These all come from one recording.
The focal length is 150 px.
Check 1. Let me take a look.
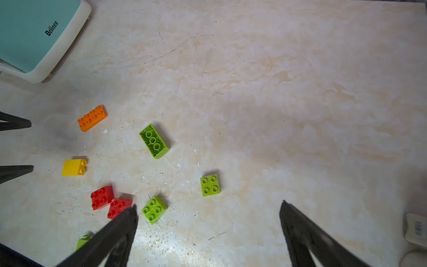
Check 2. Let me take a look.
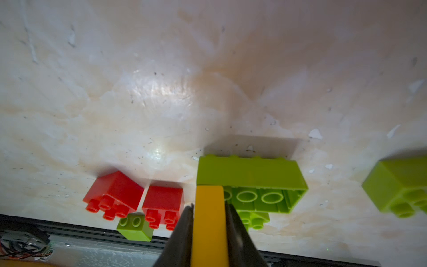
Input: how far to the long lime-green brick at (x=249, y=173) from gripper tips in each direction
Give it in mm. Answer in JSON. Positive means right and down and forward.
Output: {"right_mm": 24, "down_mm": -24, "forward_mm": 8}
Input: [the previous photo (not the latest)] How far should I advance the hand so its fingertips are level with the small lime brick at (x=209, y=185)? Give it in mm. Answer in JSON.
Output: {"result_mm": 139}
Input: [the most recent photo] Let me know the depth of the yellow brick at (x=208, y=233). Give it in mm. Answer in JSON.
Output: {"result_mm": 69}
